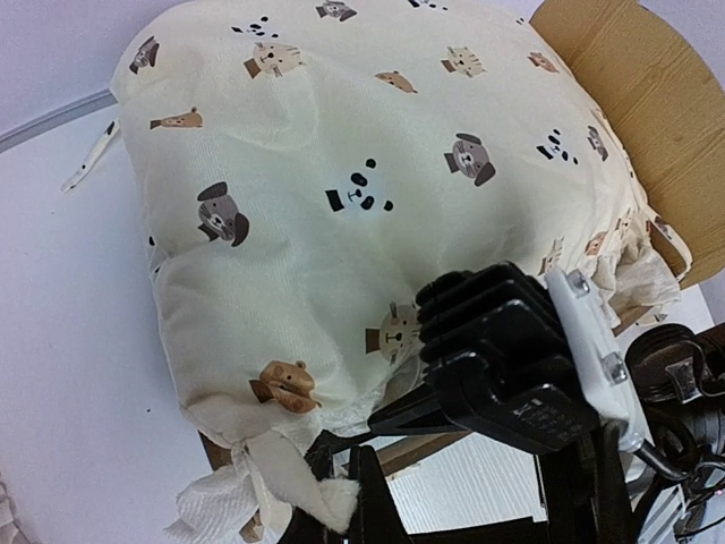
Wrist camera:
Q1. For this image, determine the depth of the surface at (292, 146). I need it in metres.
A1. 0.179 metres.

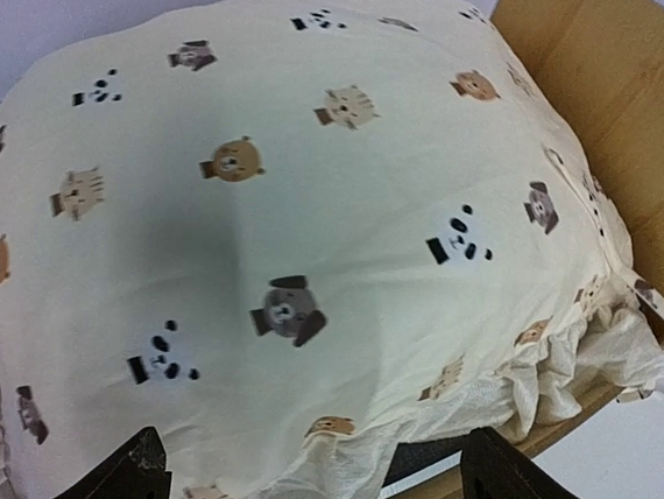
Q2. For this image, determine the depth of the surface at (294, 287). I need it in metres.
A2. 0.161 metres.

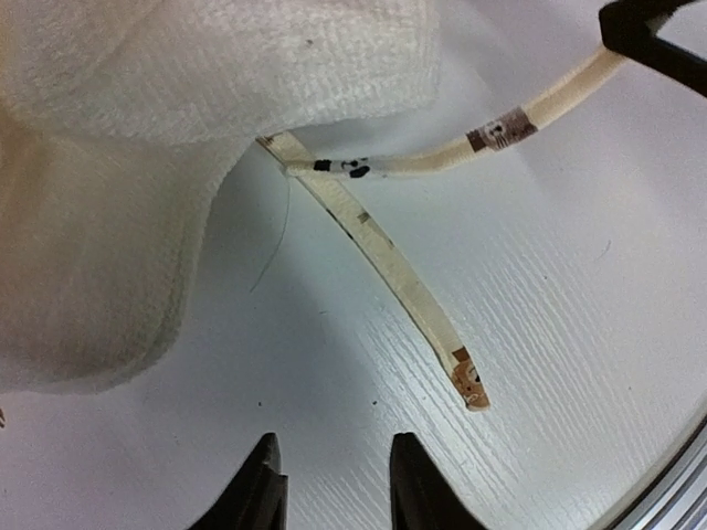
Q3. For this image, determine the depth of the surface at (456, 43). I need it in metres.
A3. 0.167 metres.

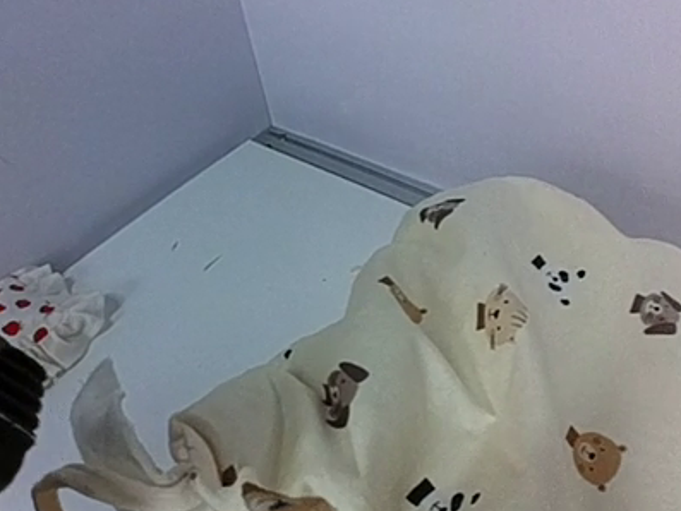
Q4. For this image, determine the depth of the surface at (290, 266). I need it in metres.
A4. 0.606 metres.

